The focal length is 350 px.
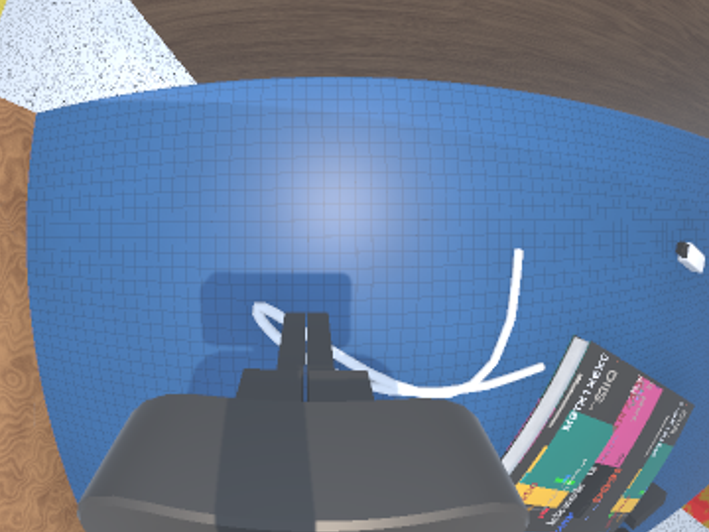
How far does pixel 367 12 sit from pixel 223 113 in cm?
33.5

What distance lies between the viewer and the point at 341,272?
20.9cm

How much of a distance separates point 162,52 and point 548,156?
1.279 m

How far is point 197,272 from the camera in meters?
0.200

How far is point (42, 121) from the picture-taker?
176 mm

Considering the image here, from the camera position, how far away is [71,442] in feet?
0.656

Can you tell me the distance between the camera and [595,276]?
23.0 cm

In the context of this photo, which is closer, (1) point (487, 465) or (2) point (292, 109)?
(1) point (487, 465)

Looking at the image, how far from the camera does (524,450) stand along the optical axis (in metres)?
0.219

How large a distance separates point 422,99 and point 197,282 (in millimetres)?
183

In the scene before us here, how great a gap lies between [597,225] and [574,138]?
6.7 cm

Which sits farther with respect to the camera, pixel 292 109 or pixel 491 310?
pixel 491 310

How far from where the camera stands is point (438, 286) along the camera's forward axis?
21.6cm

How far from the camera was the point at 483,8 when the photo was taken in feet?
1.209

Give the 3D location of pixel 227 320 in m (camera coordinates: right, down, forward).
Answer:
(-0.077, 0.034, 0.205)

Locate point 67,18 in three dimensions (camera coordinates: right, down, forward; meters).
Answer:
(-1.206, -1.046, 0.862)
